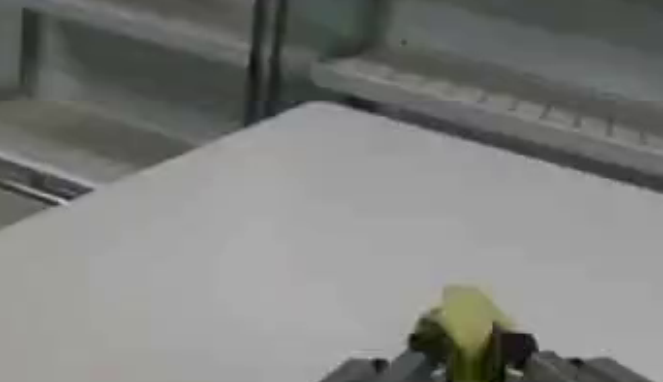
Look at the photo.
What's the z-distance of the surface at (555, 130) from the camera? Tell me briefly.
Somewhere near 1.023 meters.
What's the z-distance of the surface at (45, 278) from the camera? Tell me briefly.
Somewhere near 0.333 meters.
What's the z-distance of the surface at (623, 340) from the camera? Tell me briefly.
Somewhere near 0.340 meters.
